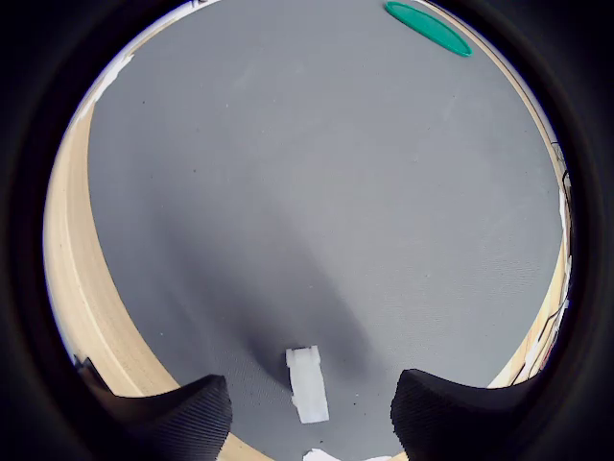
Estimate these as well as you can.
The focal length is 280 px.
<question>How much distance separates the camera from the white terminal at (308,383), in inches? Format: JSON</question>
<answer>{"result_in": 3.1}</answer>
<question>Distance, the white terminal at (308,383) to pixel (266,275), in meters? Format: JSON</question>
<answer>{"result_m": 0.042}</answer>
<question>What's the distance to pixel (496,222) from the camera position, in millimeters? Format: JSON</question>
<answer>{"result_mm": 103}</answer>
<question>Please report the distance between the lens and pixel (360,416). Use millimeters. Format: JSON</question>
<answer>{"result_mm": 97}</answer>
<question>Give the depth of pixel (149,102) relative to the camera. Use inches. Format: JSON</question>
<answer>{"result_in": 3.5}</answer>
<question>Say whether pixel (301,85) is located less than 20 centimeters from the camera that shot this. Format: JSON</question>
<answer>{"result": true}</answer>
